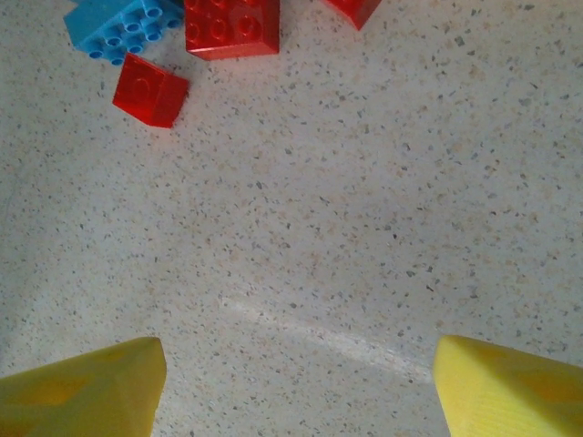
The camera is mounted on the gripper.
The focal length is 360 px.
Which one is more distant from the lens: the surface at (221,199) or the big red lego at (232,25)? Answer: the surface at (221,199)
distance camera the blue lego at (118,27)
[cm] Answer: approx. 20.2 centimeters
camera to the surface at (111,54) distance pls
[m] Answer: approx. 0.218 meters
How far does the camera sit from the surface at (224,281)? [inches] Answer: approx. 9.1 inches
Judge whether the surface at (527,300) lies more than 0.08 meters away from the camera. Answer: yes
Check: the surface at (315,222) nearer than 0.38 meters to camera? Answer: yes
